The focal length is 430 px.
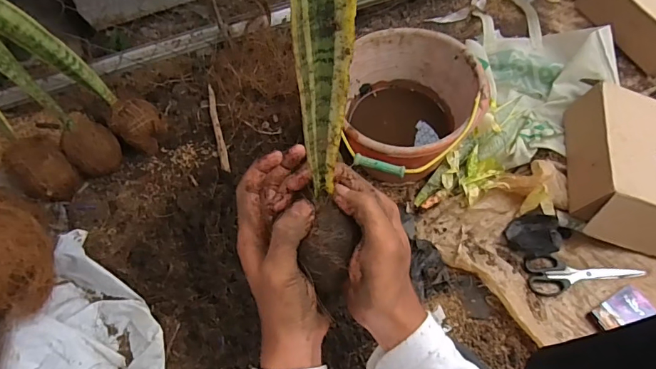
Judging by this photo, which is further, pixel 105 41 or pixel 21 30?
pixel 105 41

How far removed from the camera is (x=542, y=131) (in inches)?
32.73

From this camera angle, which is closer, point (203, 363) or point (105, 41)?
point (203, 363)

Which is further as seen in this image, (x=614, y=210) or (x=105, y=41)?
(x=105, y=41)

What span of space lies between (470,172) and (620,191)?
241mm

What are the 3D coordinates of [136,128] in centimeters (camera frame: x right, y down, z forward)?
(-35.7, -10.4, 79.7)

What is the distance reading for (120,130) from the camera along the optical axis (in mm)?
791

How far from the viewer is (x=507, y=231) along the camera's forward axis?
78.7 centimetres

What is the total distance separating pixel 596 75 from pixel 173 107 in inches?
33.99

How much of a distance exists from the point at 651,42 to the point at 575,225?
0.479 m

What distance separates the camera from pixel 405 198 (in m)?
0.793

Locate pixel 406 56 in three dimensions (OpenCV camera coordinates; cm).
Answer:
(15.3, -24.8, 82.8)

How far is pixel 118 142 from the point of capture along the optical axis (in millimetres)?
813

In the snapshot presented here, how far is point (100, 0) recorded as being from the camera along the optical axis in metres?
0.985

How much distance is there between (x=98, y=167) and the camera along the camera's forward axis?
0.785 metres

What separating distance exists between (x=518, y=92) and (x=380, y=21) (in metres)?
0.362

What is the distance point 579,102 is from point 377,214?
0.729 m

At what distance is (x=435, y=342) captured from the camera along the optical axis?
31.4 cm

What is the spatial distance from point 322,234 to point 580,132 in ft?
2.312

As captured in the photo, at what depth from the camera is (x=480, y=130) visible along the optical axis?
0.836 m

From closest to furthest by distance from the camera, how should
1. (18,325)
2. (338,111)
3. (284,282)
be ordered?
1. (338,111)
2. (284,282)
3. (18,325)

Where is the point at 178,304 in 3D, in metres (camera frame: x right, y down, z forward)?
(-0.240, 0.193, 0.687)

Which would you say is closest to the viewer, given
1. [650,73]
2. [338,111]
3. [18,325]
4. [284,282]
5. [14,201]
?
[338,111]
